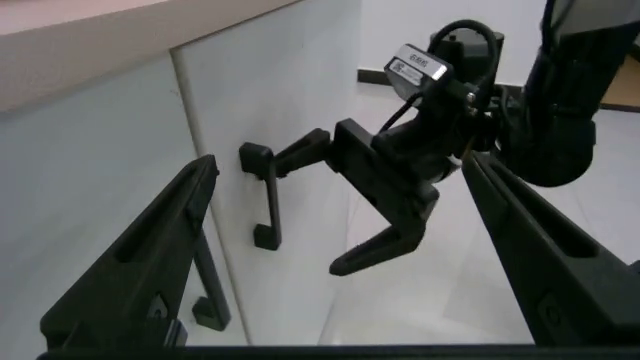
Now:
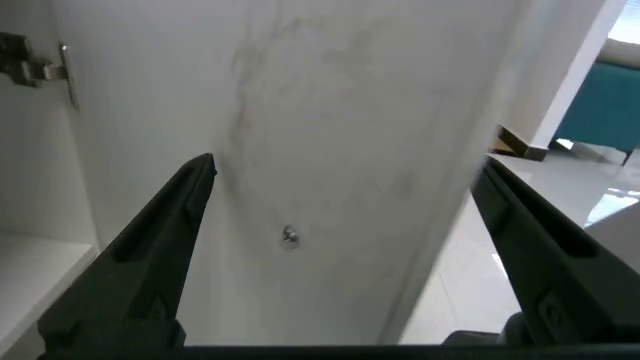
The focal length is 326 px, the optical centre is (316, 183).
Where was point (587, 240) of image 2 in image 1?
on the gripper
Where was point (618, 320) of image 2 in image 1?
on the gripper
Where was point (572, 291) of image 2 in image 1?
on the gripper
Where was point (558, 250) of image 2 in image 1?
on the gripper
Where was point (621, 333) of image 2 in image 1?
on the gripper
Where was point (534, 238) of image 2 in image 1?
on the gripper
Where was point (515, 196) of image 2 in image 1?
on the gripper
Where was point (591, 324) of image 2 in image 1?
on the gripper
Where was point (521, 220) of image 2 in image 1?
on the gripper
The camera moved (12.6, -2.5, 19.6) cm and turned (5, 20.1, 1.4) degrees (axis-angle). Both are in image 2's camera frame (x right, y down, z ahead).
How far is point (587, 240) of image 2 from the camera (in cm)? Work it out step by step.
In image 1: it moves with the camera, so can't triangulate
Depth ≈ 7.9 cm
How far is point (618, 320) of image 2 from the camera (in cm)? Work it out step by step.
In image 1: it moves with the camera, so can't triangulate
Depth ≈ 6.1 cm
